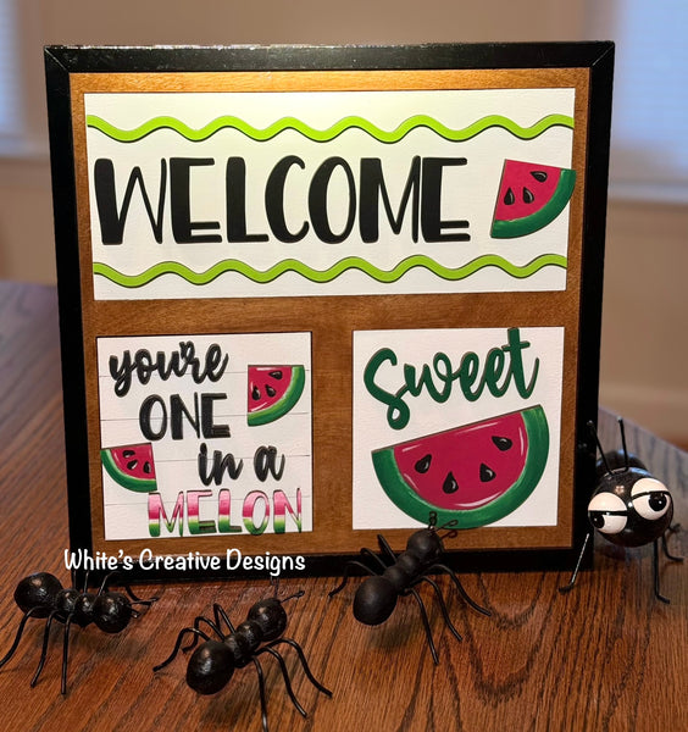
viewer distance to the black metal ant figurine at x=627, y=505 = 78.4 cm.
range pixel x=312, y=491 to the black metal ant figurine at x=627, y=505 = 15.9 cm.
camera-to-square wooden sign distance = 79.6 cm.
